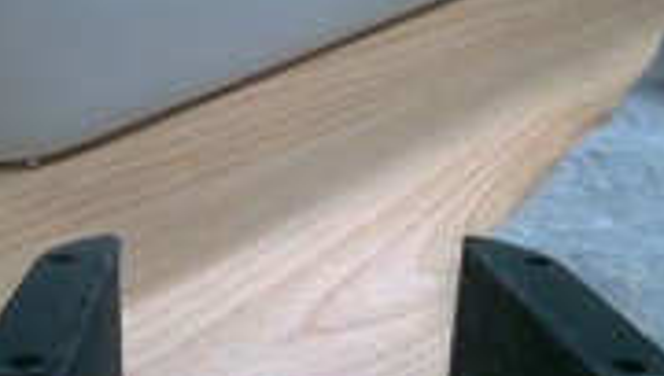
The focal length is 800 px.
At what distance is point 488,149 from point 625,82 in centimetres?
5.6

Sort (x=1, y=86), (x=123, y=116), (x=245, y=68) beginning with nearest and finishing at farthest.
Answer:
(x=1, y=86), (x=123, y=116), (x=245, y=68)

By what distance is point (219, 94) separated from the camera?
204mm

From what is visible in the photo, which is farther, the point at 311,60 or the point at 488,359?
the point at 311,60

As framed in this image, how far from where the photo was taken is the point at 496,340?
0.093 metres

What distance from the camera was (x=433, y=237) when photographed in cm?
18.0

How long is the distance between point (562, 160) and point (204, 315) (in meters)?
0.096

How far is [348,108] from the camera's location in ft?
0.686

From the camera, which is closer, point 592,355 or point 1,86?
point 592,355

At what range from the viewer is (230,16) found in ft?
0.607

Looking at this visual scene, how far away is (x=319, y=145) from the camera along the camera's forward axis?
197mm

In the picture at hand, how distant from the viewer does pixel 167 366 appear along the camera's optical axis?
14.3 cm

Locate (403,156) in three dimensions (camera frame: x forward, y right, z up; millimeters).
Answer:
(199, 16, 7)

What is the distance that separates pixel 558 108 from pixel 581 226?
52 mm

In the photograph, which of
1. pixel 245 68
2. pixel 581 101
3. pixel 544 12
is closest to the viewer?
pixel 245 68

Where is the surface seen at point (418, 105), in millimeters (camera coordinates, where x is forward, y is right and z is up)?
(215, 21, 21)

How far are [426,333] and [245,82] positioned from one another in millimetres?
85

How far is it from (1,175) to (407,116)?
0.332ft

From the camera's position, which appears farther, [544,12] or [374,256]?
[544,12]

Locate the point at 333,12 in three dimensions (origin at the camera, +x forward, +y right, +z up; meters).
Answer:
(0.213, -0.001, 0.045)

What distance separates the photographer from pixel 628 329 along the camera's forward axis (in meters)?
0.081

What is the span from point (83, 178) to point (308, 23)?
0.072 m

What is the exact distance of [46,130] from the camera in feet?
0.550
